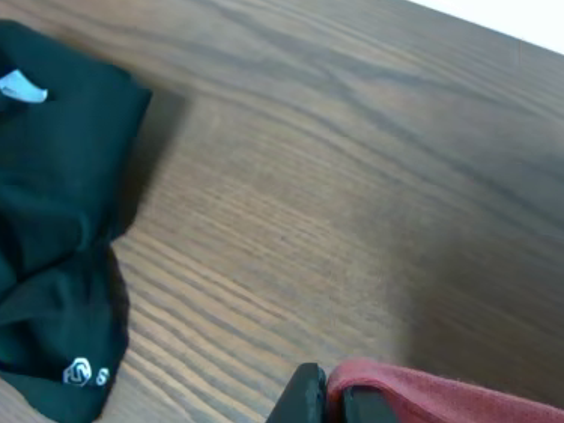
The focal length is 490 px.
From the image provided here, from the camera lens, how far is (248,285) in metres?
0.313

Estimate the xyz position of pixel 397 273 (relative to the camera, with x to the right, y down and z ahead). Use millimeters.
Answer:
(74, 39, 303)

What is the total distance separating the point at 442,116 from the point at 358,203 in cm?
9.4

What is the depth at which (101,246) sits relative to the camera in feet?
1.047

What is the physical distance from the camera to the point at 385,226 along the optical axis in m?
0.318

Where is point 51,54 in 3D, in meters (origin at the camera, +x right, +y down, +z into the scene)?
(-0.158, -0.108, 0.355)

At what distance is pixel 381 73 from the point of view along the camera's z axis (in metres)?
0.372

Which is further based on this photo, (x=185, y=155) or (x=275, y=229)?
(x=185, y=155)

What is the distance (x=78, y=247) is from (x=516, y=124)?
0.995 ft

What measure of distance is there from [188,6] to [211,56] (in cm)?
6.2

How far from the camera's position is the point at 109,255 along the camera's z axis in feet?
1.094

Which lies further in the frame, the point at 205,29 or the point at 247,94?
the point at 205,29

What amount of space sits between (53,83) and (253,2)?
0.176 meters

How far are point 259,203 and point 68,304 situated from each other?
130 mm

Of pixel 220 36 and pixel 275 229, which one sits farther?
pixel 220 36

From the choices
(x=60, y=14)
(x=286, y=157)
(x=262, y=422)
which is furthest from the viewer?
(x=60, y=14)

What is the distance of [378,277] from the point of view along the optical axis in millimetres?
304

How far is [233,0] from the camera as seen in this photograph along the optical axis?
42.4 cm

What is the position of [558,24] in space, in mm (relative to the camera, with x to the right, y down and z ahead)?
(205, -138, 342)

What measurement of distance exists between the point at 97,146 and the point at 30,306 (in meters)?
0.099

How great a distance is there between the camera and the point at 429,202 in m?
0.321

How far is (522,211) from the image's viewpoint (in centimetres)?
30.9

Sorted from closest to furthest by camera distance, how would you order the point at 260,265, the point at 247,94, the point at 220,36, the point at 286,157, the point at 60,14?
the point at 260,265
the point at 286,157
the point at 247,94
the point at 220,36
the point at 60,14
